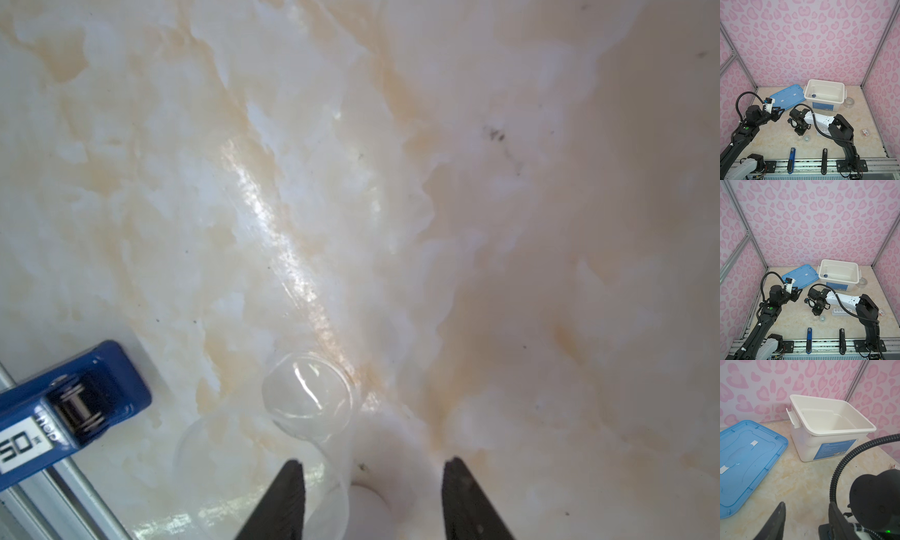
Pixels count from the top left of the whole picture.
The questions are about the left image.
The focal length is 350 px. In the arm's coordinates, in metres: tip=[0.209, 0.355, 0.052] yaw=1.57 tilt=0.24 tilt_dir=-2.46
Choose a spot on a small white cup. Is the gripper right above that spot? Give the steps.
Small white cup: at (368, 524)
Where the gripper would land: (383, 386)
Offset right in the picture ≈ -0.004 m
Offset up in the picture ≈ -0.043 m
Picture right, in the arm's axes = (cos(yaw), sin(yaw)) = (cos(1.57), sin(1.57)) = (0.001, 1.000)
Picture up, in the arm's axes = (-sin(yaw), cos(yaw)) = (-1.000, 0.001)
Move = offset right × picture right + offset up × picture up = -0.004 × (0.001, 1.000) + (-0.043) × (-1.000, 0.001) = (0.043, -0.004) m
Goal = tip + move = (0.209, 0.355) + (0.043, -0.004) = (0.252, 0.351) m
Length of the move = √(0.043² + (-0.004)²) = 0.043 m
Lined up (within 0.02 m)? 0.043 ≥ 0.02, so no
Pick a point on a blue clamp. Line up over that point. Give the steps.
Blue clamp: at (12, 432)
Where the gripper would land: (383, 386)
Offset right in the picture ≈ -0.127 m
Offset up in the picture ≈ -0.006 m
Picture right, in the arm's axes = (cos(yaw), sin(yaw)) = (cos(1.57), sin(1.57)) = (0.001, 1.000)
Picture up, in the arm's axes = (-sin(yaw), cos(yaw)) = (-1.000, 0.001)
Move = offset right × picture right + offset up × picture up = -0.127 × (0.001, 1.000) + (-0.006) × (-1.000, 0.001) = (0.006, -0.127) m
Goal = tip + move = (0.209, 0.355) + (0.006, -0.127) = (0.215, 0.228) m
Length of the move = √(0.006² + (-0.127)²) = 0.127 m
Lined up before moving (within 0.02 m)? 0.127 ≥ 0.02, so no
